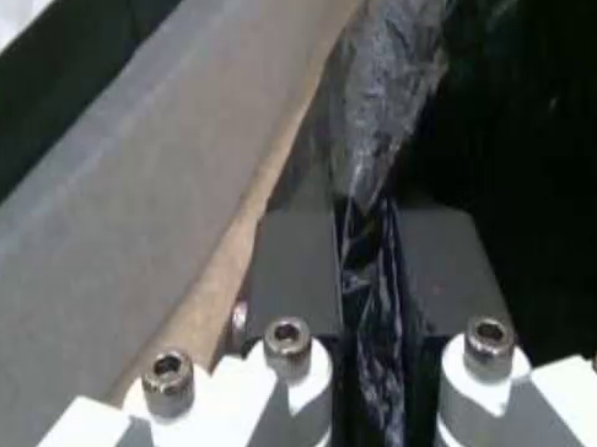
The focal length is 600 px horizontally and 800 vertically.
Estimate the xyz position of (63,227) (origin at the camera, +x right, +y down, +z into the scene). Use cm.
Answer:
(-17.4, 0.2, 44.9)

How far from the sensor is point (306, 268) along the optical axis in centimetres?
10.7

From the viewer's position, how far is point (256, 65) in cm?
65.7

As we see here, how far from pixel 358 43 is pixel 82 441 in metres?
0.088

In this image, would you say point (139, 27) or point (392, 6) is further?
point (139, 27)

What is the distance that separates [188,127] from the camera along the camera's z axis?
0.559 metres

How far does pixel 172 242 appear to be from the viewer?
57.0 cm

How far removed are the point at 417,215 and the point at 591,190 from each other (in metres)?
0.117

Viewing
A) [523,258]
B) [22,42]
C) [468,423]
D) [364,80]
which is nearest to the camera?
[468,423]

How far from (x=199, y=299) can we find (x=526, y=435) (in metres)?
0.538

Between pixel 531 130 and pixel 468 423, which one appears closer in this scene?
pixel 468 423

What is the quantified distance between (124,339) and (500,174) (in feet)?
1.382

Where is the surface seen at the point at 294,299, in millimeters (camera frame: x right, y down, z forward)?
(-1, 9, 101)

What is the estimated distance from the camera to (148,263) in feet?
1.790

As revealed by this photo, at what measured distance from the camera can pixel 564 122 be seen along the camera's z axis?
19.3 centimetres

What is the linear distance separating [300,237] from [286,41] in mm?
629

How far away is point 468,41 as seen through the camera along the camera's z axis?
15.2 centimetres

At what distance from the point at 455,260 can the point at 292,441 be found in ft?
0.126

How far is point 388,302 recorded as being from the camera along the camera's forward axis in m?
0.113

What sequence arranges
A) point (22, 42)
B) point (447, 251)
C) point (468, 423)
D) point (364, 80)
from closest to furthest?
point (468, 423), point (447, 251), point (364, 80), point (22, 42)

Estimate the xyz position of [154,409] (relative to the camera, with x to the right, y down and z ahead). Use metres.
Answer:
(-0.021, 0.021, 0.090)

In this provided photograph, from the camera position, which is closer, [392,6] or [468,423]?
[468,423]

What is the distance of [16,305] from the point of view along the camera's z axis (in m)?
0.426
